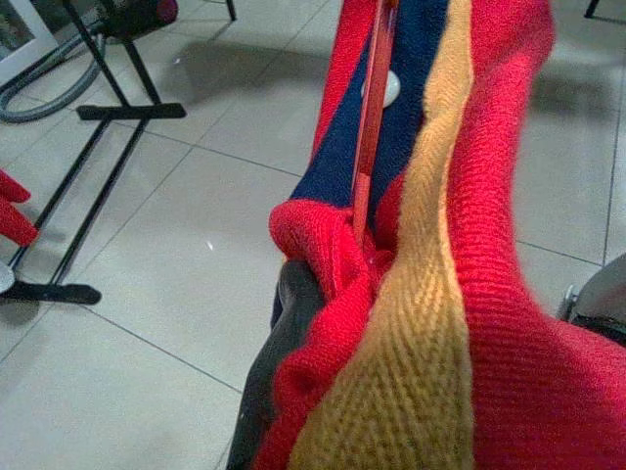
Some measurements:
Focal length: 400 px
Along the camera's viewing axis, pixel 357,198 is 0.082 m out.
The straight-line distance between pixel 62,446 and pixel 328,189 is 0.878 m.
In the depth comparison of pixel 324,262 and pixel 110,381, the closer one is pixel 324,262.
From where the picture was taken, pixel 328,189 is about 0.089 m away.
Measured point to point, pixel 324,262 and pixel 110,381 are 0.865 m apart.
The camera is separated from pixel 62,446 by 0.725 m.
